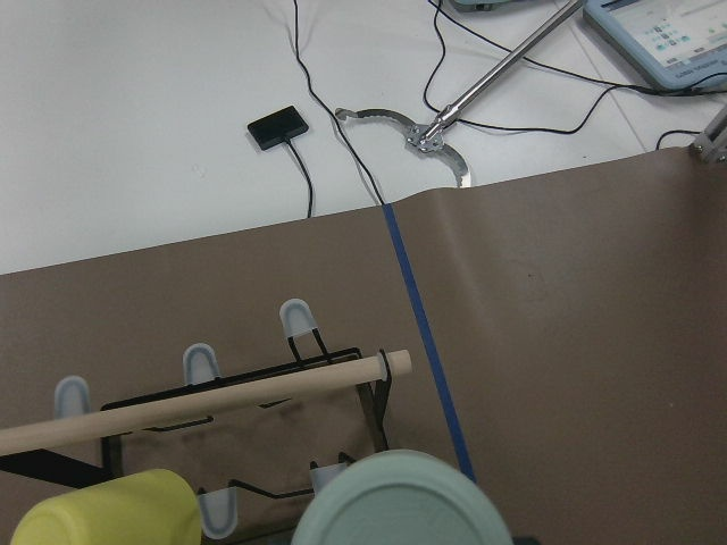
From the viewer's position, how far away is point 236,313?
506 millimetres

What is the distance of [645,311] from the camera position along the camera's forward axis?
516mm

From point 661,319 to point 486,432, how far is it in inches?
8.33

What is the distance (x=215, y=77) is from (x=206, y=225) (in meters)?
0.256

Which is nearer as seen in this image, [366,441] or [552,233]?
[366,441]

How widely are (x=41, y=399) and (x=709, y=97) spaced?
0.943m

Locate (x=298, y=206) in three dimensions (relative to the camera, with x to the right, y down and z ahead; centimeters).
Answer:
(-8.5, -8.9, 68.4)

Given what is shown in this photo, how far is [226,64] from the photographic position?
2.603 ft

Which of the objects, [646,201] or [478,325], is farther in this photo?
[646,201]

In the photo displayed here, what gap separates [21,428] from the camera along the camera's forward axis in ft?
0.917

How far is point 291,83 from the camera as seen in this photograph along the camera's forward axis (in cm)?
78.0

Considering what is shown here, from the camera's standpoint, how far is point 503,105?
77.4 centimetres

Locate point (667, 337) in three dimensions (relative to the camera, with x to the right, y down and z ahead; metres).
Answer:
(0.291, 0.060, 0.504)

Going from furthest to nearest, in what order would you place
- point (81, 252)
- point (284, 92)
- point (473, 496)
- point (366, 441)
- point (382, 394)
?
point (284, 92) > point (81, 252) > point (366, 441) > point (382, 394) > point (473, 496)

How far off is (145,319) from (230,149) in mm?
309

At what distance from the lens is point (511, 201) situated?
0.569 m

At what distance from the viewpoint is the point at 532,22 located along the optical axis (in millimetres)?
854

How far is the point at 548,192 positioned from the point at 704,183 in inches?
7.04

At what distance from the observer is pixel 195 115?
0.746m

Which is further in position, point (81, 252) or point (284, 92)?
point (284, 92)

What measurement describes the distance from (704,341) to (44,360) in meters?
0.618

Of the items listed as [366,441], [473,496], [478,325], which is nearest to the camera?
[473,496]

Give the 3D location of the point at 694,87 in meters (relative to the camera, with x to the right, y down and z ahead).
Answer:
(0.485, -0.274, 0.768)
